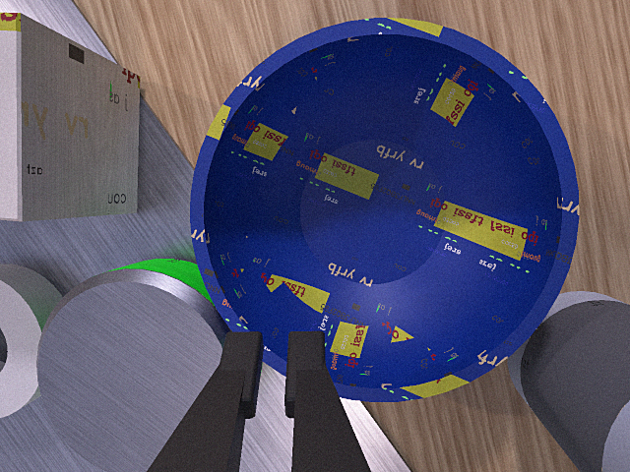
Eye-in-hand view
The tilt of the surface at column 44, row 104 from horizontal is 90°.
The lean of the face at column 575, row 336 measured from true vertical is 0°.
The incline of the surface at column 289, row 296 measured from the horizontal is 50°.
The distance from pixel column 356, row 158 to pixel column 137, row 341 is 11.0 cm.
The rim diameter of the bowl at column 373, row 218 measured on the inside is 11.1 cm.
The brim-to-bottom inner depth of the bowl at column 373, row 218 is 4.0 cm.
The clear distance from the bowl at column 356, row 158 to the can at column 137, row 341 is 0.7 cm.
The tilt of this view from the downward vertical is 9°.
